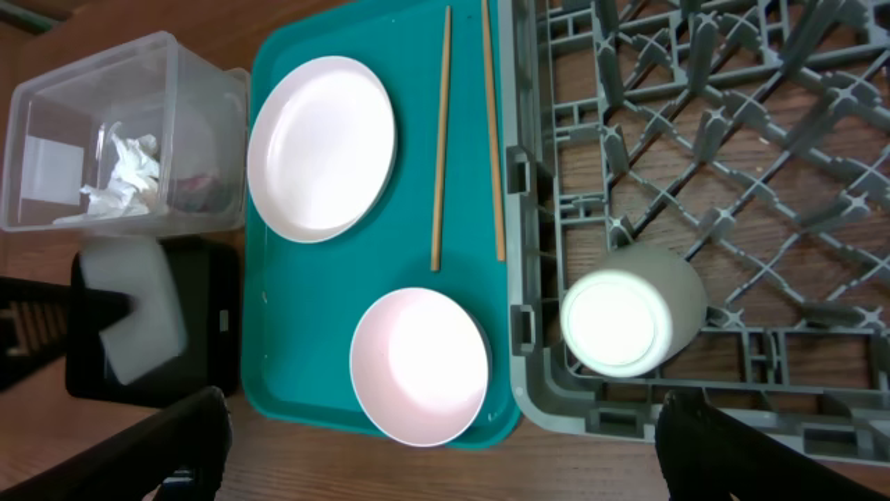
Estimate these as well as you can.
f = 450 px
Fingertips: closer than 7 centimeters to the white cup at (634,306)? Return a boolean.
false
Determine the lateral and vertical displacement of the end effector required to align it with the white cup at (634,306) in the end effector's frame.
right by 9.5 centimeters, down by 4.7 centimeters
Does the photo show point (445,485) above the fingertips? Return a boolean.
false
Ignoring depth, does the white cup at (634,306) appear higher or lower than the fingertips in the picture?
higher
